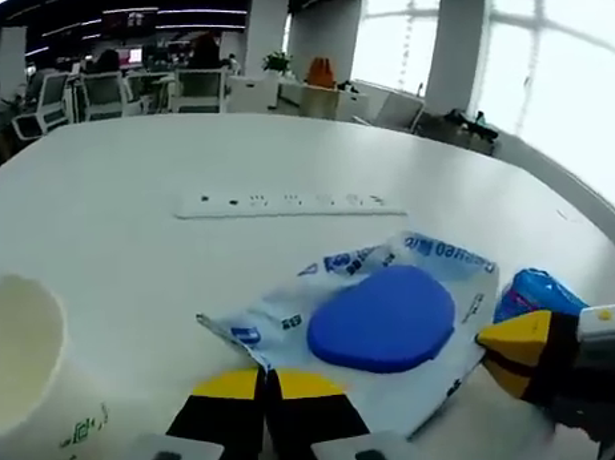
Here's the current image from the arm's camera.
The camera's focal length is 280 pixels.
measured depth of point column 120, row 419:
4 inches
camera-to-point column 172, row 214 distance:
11 inches
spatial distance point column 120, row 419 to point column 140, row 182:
12 inches
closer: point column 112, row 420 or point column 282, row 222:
point column 112, row 420
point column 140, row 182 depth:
13 inches
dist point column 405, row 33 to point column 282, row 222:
156 inches
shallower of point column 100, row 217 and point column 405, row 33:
point column 100, row 217
